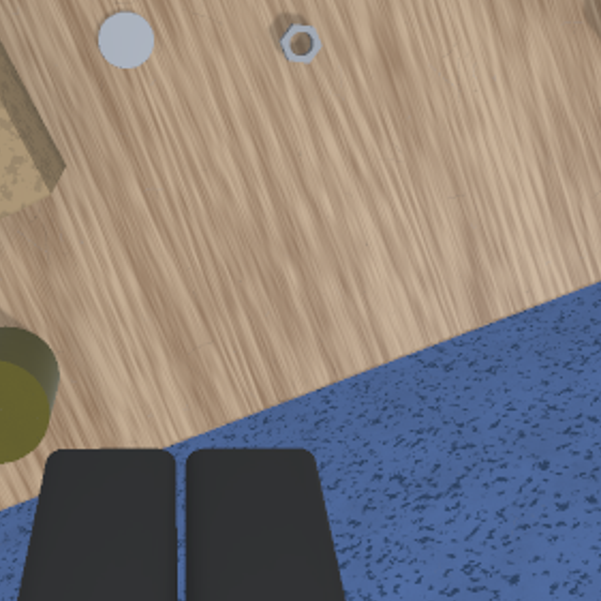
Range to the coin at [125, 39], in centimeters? 32.9
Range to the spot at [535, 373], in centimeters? 106.6
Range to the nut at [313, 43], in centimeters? 33.5
